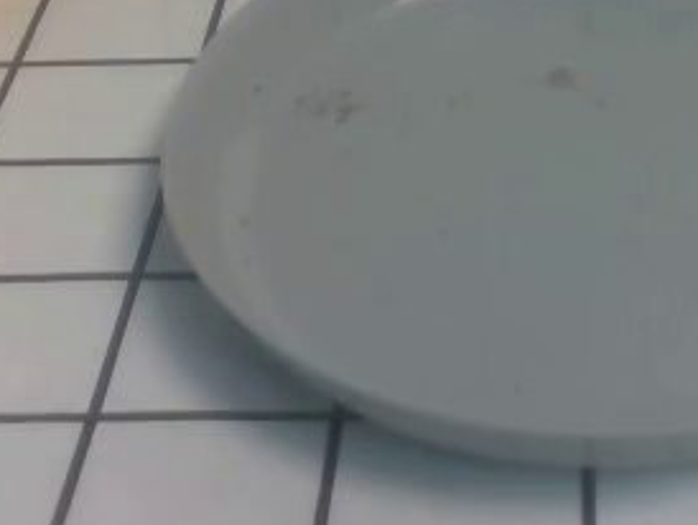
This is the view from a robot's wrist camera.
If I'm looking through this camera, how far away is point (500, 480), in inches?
11.1 in
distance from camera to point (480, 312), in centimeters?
31.2 cm
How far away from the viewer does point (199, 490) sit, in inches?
11.4 in
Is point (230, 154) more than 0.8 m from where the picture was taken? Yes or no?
no
